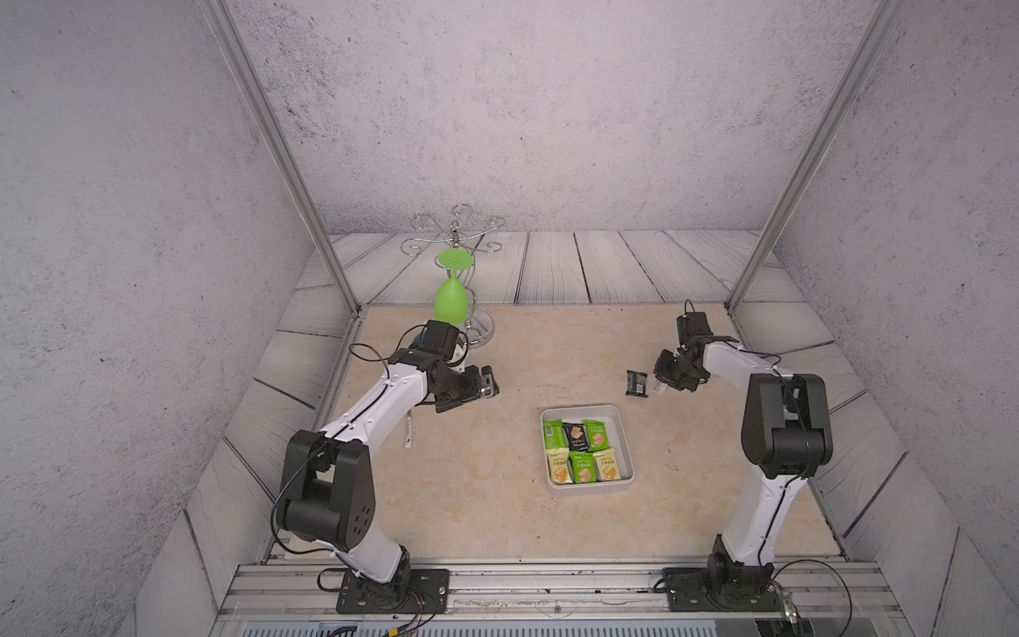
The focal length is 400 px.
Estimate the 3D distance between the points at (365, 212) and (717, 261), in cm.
98.7
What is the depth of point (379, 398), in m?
0.548
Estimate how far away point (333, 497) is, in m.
0.452
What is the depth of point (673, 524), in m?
0.827
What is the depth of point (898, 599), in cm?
73.4
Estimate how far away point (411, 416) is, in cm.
99.0
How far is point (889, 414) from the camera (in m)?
0.749
